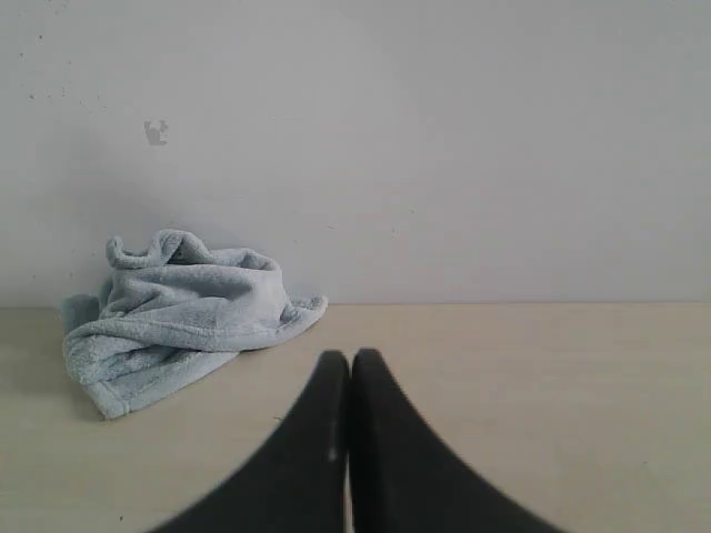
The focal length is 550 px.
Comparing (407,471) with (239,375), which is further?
(239,375)

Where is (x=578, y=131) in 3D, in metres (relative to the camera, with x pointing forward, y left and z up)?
(0.616, -0.252, 0.126)

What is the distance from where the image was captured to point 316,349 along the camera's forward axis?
0.581m

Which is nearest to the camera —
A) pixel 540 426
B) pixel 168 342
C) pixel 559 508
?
pixel 559 508

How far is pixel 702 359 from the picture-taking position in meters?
0.555

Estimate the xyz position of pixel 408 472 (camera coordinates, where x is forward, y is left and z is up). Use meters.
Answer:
(0.072, -0.007, -0.030)

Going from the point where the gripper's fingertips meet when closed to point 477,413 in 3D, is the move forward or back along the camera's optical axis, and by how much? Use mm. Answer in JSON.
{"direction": "forward", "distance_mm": 348}

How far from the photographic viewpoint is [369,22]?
59.5 cm

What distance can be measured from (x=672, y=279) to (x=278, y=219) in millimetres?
487

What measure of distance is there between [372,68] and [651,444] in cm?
44.9

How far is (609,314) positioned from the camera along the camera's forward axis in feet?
2.136

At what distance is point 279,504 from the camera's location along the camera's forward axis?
63 mm

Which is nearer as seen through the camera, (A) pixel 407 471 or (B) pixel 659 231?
(A) pixel 407 471

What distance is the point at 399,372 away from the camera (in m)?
0.535

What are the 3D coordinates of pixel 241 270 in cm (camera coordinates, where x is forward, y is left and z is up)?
(64.1, 13.0, -3.1)

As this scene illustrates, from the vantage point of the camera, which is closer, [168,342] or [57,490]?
[57,490]

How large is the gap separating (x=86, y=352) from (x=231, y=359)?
0.146m

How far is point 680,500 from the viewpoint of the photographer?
38.1 cm

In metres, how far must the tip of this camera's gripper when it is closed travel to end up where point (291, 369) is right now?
0.436

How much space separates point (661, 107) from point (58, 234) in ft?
2.422

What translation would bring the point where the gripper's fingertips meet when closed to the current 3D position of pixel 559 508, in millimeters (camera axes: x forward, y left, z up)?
(253, -140, -146)

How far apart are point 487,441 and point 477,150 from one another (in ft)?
1.084

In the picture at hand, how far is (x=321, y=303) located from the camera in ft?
2.253

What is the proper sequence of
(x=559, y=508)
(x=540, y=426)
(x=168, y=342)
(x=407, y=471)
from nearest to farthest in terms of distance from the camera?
(x=407, y=471) → (x=559, y=508) → (x=540, y=426) → (x=168, y=342)

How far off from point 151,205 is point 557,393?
513 millimetres

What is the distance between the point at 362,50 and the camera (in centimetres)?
60.5

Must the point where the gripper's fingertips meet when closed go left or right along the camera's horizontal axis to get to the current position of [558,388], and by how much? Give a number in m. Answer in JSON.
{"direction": "right", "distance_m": 0.189}
